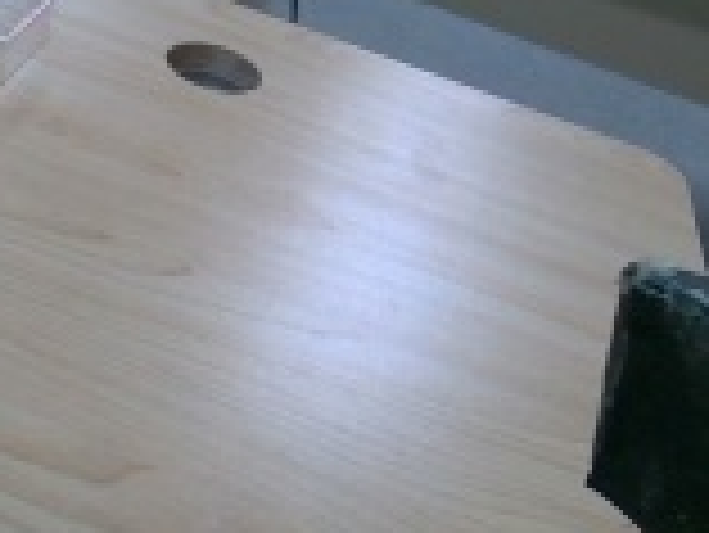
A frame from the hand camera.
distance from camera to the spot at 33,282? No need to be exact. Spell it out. thirty-two centimetres
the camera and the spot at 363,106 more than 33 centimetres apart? yes
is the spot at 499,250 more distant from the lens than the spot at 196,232 yes
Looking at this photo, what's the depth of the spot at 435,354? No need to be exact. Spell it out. thirty-six centimetres
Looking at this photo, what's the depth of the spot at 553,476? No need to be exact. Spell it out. thirty-three centimetres
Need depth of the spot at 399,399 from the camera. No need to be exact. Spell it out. thirty-four centimetres
